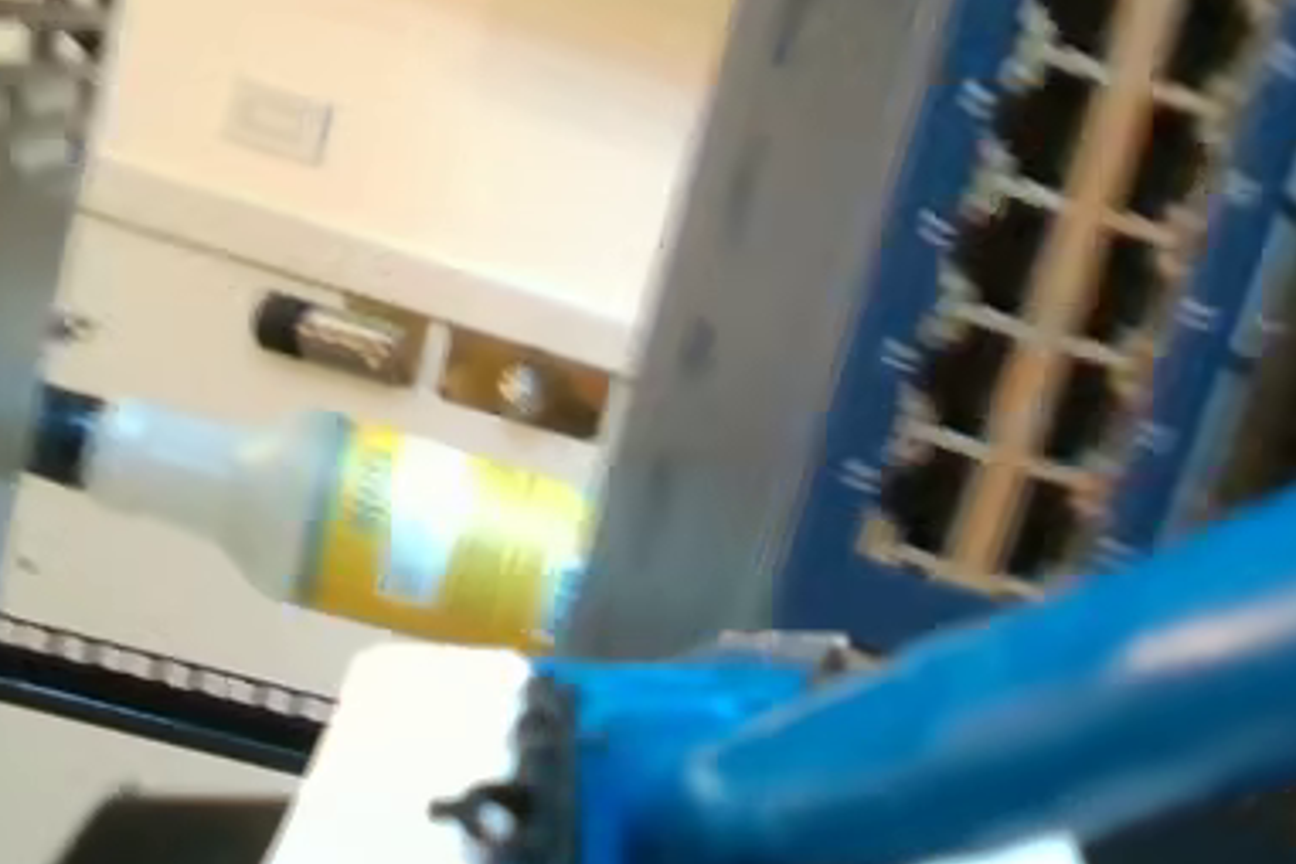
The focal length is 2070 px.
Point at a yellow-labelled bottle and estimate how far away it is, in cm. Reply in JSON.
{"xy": [396, 518], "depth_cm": 70.6}
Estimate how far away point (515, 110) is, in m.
2.580
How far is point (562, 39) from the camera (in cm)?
256.7
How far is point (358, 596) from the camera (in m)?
0.712
